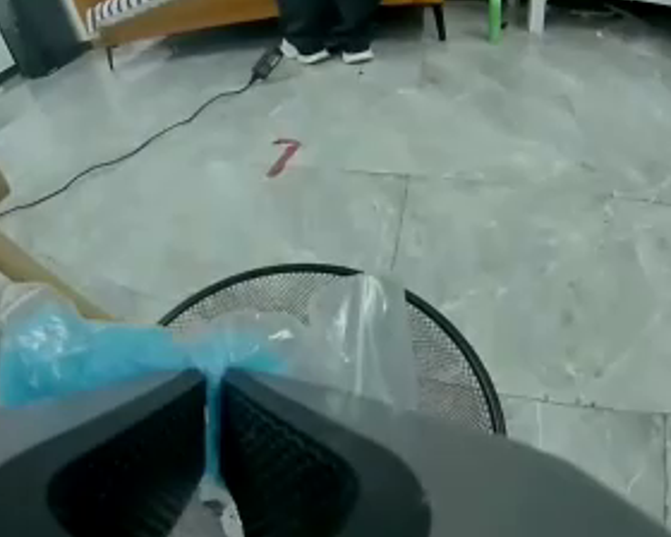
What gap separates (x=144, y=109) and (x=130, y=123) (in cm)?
10.2

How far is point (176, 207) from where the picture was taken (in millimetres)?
698

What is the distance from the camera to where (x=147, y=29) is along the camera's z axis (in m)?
1.188

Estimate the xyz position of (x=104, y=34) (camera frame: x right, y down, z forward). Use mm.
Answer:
(-1030, -1093, 1216)

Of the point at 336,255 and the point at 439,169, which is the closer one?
the point at 336,255

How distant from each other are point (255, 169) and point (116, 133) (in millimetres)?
607

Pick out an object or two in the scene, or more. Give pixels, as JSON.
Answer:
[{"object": "thin blue plastic wrapper", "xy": [82, 358]}]

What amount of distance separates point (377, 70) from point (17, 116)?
179.6 cm

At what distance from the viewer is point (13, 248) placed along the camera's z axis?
259 millimetres

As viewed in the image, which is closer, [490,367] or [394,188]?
[490,367]

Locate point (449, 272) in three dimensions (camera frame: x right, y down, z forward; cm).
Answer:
(16.8, 0.7, 56.0)

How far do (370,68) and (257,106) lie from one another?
38.1 cm

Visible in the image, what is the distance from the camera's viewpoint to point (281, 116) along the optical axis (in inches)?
35.44

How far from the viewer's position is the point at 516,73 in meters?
0.936

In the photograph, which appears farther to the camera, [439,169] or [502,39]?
[502,39]

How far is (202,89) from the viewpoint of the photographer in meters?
1.083

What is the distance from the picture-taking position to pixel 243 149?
32.03 inches

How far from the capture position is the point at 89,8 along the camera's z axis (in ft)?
3.753
